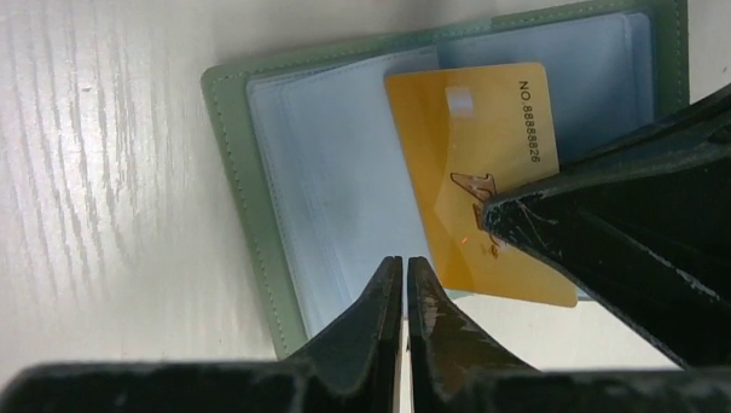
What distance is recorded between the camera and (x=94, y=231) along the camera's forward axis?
167mm

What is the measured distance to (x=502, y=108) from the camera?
0.480 ft

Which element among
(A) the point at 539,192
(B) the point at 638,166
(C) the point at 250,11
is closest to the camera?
(B) the point at 638,166

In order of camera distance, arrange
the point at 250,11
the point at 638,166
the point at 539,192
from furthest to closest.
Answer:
the point at 250,11
the point at 539,192
the point at 638,166

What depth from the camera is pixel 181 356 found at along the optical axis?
18.3 centimetres

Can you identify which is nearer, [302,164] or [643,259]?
[643,259]

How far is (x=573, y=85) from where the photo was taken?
0.150 meters

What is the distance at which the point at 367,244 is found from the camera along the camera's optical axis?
0.607 ft

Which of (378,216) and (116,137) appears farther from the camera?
(378,216)

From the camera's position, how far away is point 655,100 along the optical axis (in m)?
0.149

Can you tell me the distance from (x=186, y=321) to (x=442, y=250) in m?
0.090

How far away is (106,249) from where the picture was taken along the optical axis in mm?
169

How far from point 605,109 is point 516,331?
108mm

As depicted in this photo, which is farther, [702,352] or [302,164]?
[302,164]

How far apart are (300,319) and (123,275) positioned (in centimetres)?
5.9

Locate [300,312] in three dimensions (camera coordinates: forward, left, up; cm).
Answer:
(18.8, 2.3, -3.7)

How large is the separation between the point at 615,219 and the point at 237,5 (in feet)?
0.416

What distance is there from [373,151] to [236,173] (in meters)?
0.045

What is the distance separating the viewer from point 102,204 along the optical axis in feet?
0.543

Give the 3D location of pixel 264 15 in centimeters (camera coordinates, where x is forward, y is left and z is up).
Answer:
(16.5, 3.1, 6.0)

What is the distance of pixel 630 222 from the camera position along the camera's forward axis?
0.129m

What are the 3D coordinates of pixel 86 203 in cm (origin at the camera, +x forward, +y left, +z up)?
(16.4, 8.3, 0.1)

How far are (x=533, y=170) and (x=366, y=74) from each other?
62mm
